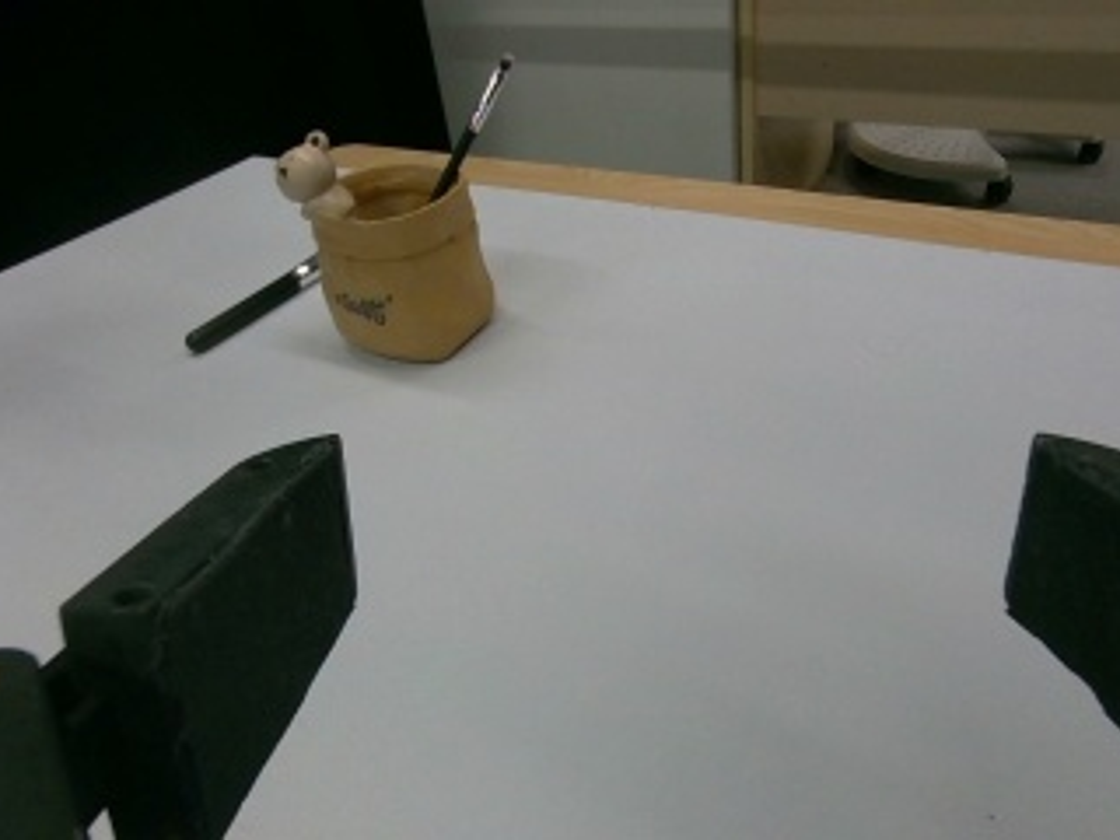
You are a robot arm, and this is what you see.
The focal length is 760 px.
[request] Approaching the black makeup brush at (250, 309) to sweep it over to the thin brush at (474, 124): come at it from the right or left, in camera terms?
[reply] left
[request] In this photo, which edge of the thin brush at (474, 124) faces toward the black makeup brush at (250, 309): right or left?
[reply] left
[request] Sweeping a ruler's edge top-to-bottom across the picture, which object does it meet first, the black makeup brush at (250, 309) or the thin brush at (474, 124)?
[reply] the thin brush
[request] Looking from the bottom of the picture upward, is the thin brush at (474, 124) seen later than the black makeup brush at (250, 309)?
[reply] yes
